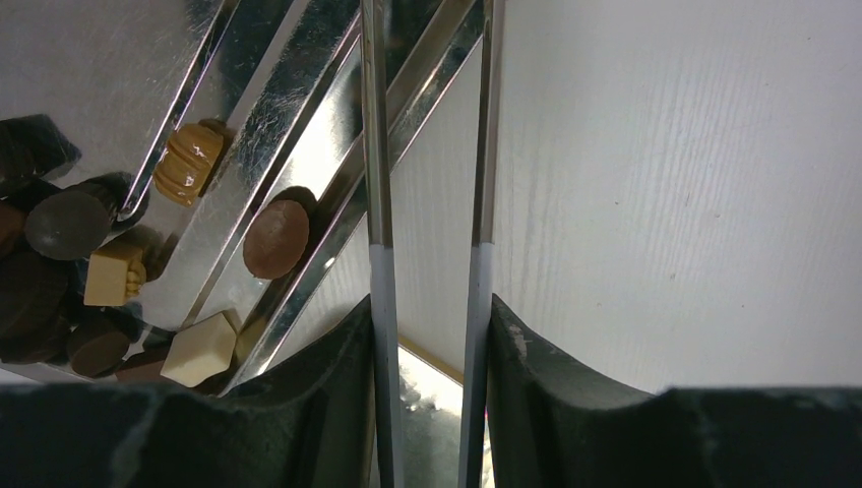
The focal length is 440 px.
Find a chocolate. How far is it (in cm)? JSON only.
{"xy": [276, 238], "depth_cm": 18.5}
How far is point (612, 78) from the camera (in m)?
0.20
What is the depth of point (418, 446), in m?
0.26
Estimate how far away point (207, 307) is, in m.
0.21
